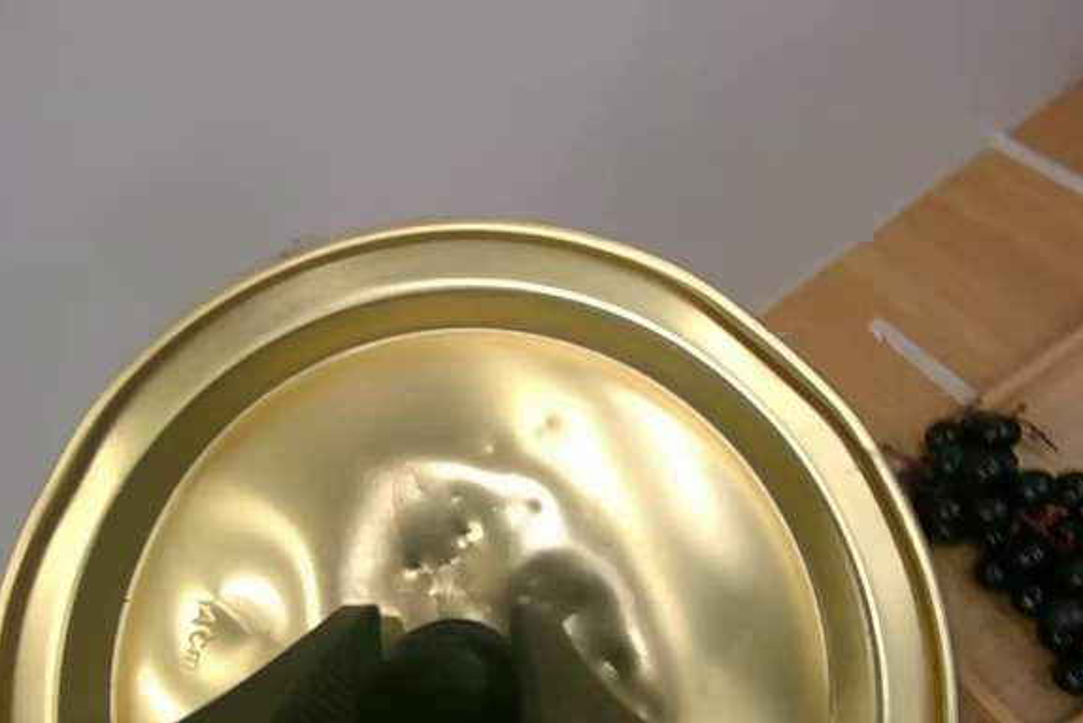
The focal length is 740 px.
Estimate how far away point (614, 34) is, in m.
0.311
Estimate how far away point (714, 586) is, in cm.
13.9
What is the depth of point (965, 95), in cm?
46.9
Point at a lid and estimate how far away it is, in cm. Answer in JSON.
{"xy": [449, 420], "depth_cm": 14.7}
